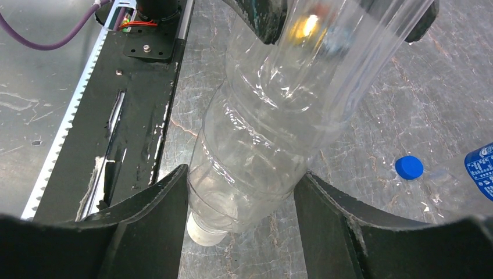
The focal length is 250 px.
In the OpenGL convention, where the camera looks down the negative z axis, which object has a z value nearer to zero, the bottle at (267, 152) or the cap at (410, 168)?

the bottle

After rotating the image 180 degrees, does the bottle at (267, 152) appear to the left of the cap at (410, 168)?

no

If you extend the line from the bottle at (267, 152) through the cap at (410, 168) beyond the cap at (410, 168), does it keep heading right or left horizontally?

right

